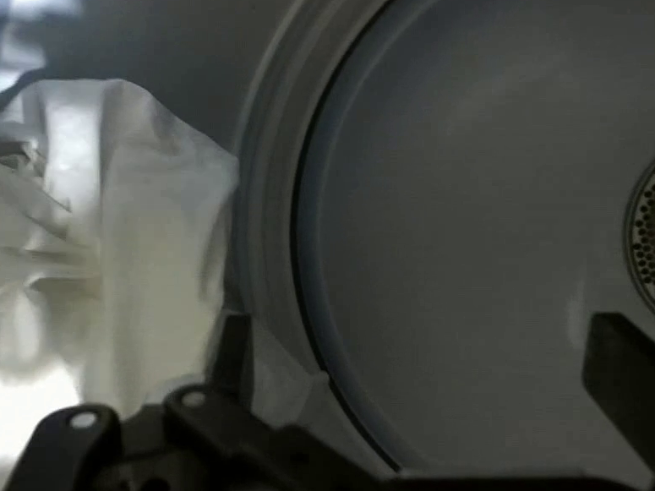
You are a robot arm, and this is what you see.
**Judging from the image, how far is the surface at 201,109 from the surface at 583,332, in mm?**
About 416 mm

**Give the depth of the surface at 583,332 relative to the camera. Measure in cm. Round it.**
About 58 cm

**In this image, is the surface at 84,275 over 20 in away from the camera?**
No

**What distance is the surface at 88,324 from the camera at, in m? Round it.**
About 0.36 m

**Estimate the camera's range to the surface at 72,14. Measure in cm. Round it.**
About 45 cm

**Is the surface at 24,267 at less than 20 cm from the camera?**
No

